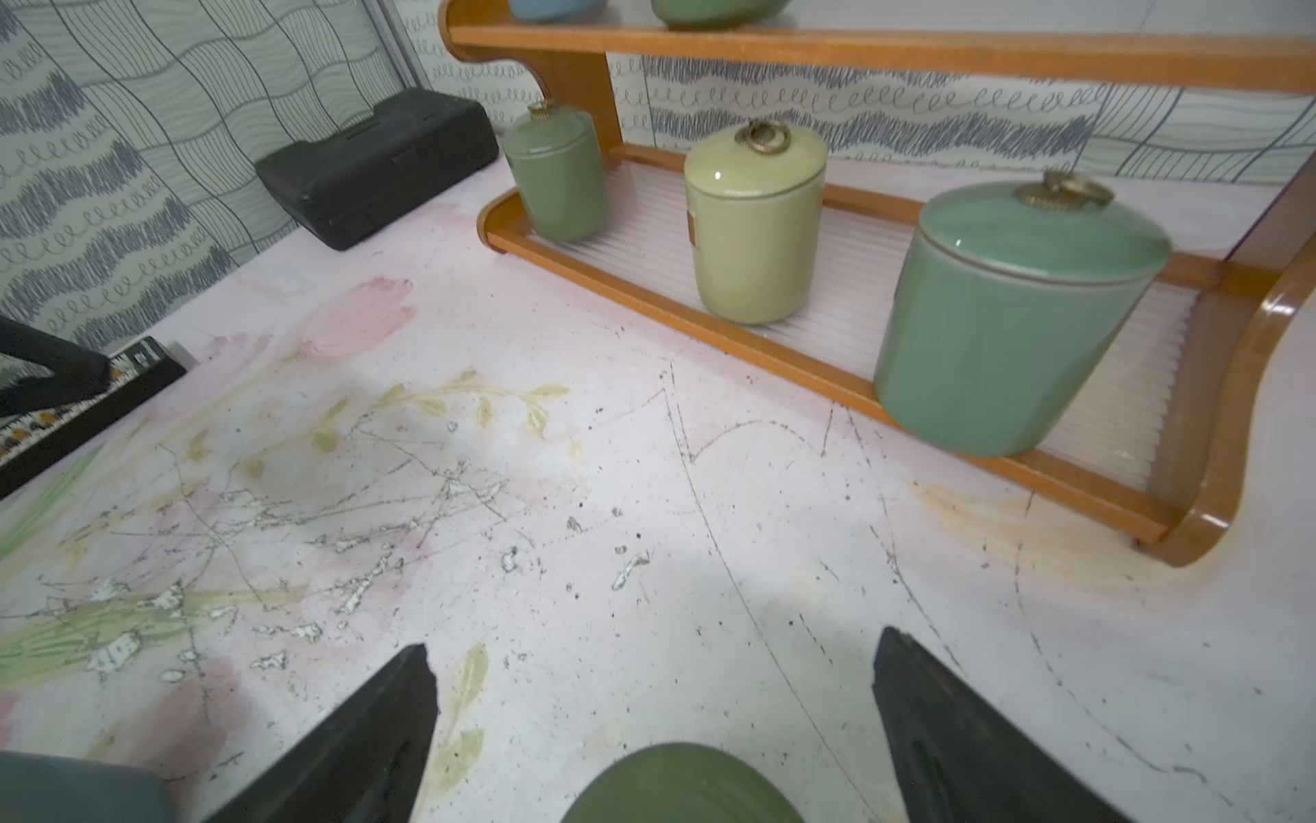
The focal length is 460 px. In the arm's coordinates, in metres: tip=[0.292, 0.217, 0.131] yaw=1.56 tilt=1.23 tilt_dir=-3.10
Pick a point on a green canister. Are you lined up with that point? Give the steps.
Green canister: pixel (684, 784)
Spot straight below the gripper: (700, 762)
Error right in the image ≈ 0.001 m
Error up in the image ≈ -0.014 m
Image right, in the arm's axes = (cos(yaw), sin(yaw)) = (cos(1.56), sin(1.56)) = (0.011, 1.000)
Image up, in the arm's axes = (-sin(yaw), cos(yaw)) = (-1.000, 0.011)
Move = error right × image right + error up × image up = 0.001 × (0.011, 1.000) + (-0.014) × (-1.000, 0.011) = (0.014, 0.001) m
New position = tip + move = (0.292, 0.217) + (0.014, 0.001) = (0.306, 0.218) m
Length of the move = √(0.014² + 0.001²) = 0.014 m
Lined up (within 0.02 m)? 0.014 < 0.02, so yes
